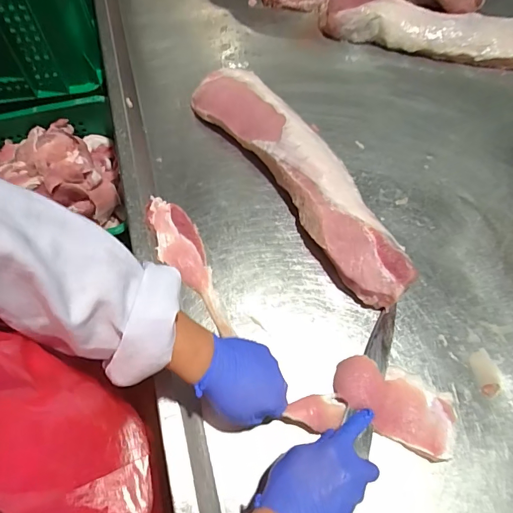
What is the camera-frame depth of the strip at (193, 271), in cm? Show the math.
Edges: (174, 203), (221, 336)
Real size parallel to the image plane ~ 20.8 cm
Size in the image = sqrt((221 - 174)**2 + (336 - 203)**2) = 141 px
Focal length ~ 400 px
Depth = focal length * real size / size in the image = 400 * 20.8 / 141 = 59.0 cm
